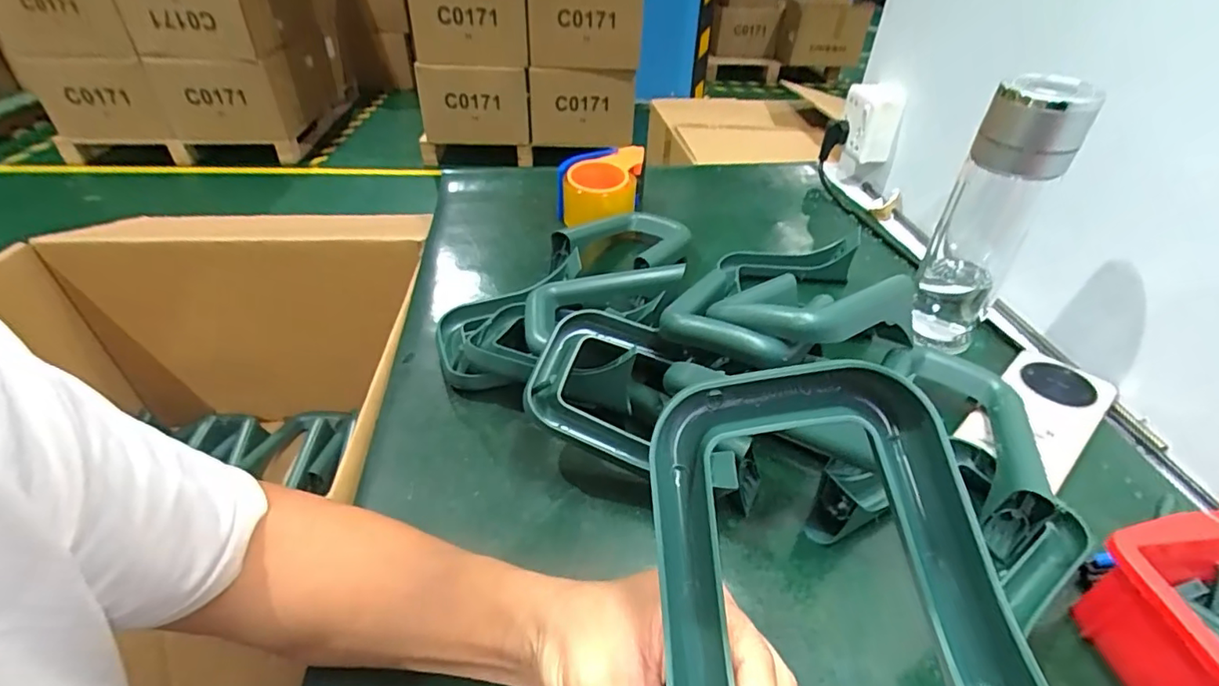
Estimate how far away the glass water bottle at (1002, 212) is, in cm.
48.1
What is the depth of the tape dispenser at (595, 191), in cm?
73.6
